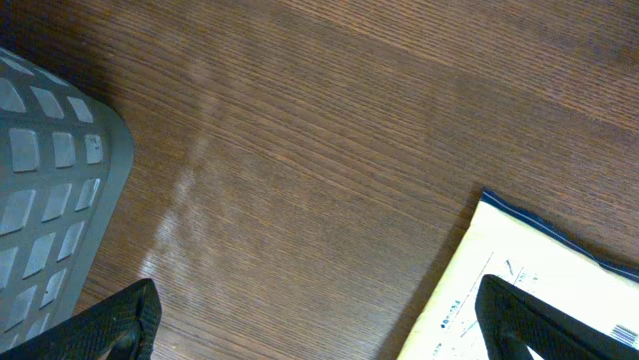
How far off is the yellow packet at x=539, y=280 from the hand's fingertips?
=> Approximately 0.173 m.
